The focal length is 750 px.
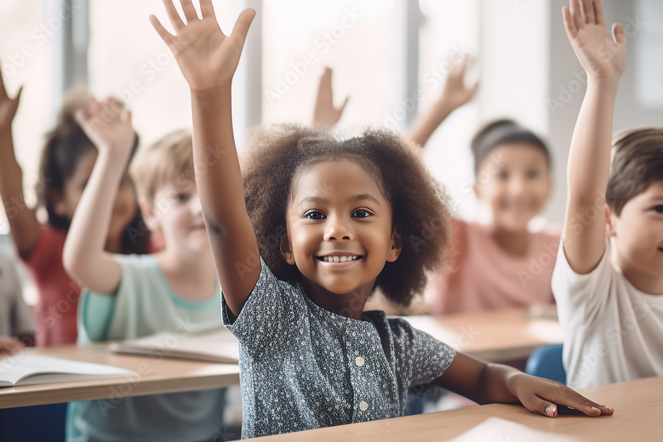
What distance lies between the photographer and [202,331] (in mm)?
2155

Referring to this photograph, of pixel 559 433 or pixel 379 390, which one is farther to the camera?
pixel 379 390

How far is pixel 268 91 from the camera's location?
149 inches

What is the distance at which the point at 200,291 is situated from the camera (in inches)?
86.9

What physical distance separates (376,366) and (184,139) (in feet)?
4.14

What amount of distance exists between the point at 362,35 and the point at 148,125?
1324mm

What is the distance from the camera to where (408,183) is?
134cm

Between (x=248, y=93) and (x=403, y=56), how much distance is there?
0.98m

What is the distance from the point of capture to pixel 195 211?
7.00 feet

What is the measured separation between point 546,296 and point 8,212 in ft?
6.70

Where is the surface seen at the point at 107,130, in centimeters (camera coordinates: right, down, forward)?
(-60, -24, 204)

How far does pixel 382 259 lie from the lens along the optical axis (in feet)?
4.01

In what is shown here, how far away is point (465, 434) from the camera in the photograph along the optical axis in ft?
3.23

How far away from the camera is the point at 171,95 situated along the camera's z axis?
3553 millimetres

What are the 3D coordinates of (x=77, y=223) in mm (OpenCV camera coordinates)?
(-669, 8, 2013)

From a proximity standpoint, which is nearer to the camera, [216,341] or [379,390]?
[379,390]

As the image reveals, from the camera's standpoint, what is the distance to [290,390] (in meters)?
1.16

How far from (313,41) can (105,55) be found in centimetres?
107

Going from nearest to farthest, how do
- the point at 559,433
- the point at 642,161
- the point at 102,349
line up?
the point at 559,433 → the point at 642,161 → the point at 102,349

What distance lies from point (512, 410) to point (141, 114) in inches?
107

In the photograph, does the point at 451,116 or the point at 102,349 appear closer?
the point at 102,349

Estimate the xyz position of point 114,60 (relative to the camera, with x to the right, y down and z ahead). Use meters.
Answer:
(-0.96, -0.71, 3.40)

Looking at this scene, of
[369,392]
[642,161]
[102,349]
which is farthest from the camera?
[102,349]
